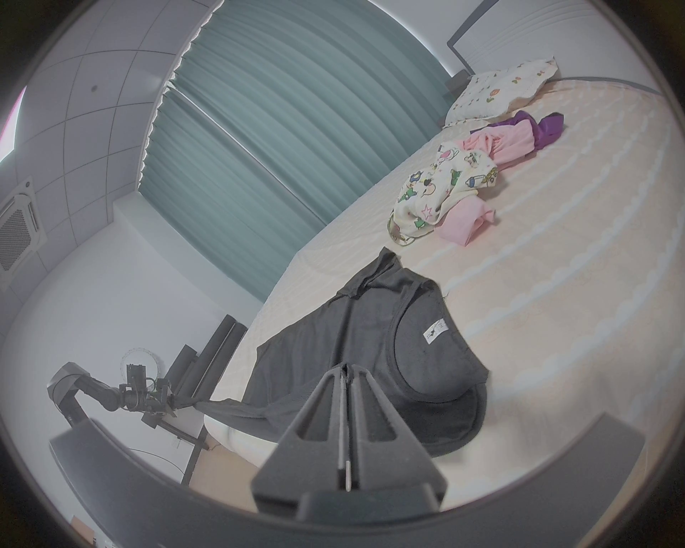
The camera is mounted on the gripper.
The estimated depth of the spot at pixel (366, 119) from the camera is 4.0 feet.
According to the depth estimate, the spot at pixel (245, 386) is 1.7 feet from the camera.
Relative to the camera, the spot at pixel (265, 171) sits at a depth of 5.1 feet.
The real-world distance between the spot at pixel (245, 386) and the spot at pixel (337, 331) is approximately 1.4 feet.
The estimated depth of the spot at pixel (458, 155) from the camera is 1.0 feet.
